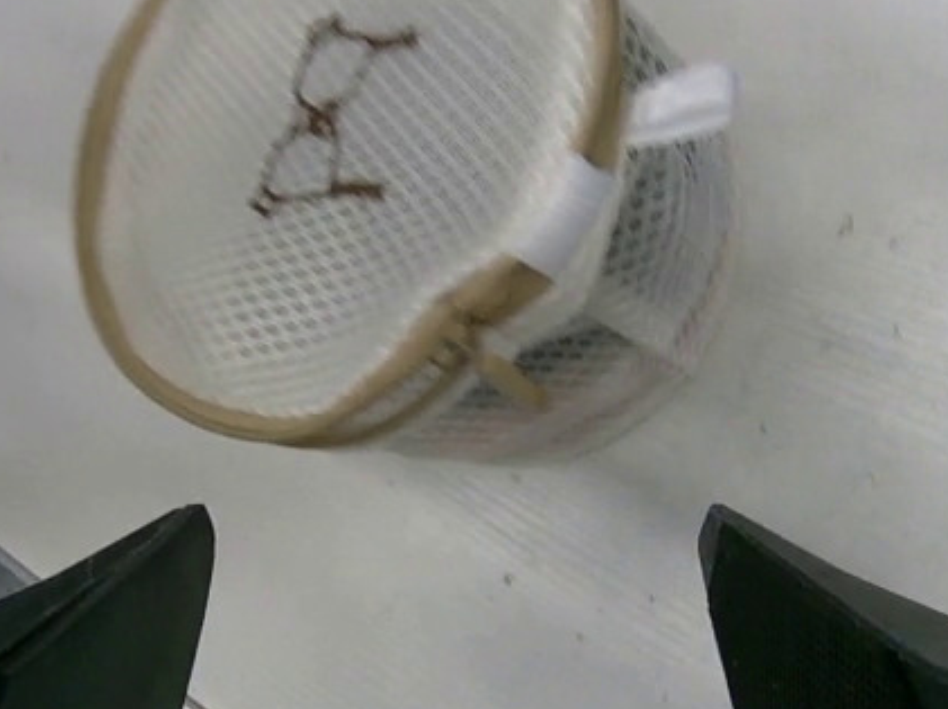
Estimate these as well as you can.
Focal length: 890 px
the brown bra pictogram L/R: Left.
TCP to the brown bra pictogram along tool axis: 11 cm.
